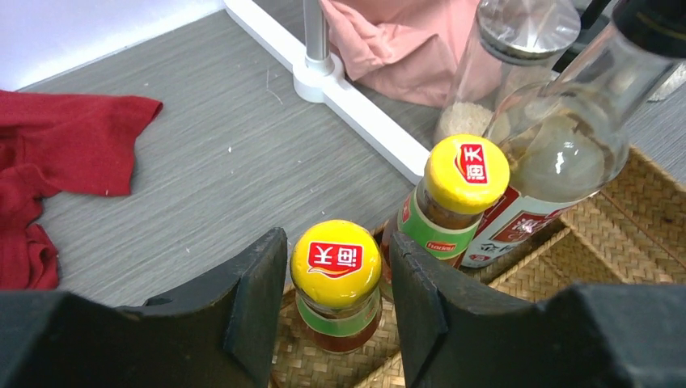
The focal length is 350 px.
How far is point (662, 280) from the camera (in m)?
0.305
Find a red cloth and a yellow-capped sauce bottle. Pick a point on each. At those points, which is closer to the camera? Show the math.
Red cloth: at (69, 133), depth ≈ 34.2 cm
Yellow-capped sauce bottle: at (336, 252), depth ≈ 12.3 cm
Comparison: 12.3 < 34.2
Closer to the camera: yellow-capped sauce bottle
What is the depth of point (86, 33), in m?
0.413
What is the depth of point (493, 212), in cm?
20.1
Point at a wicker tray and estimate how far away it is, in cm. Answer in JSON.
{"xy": [616, 240], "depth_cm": 32.2}
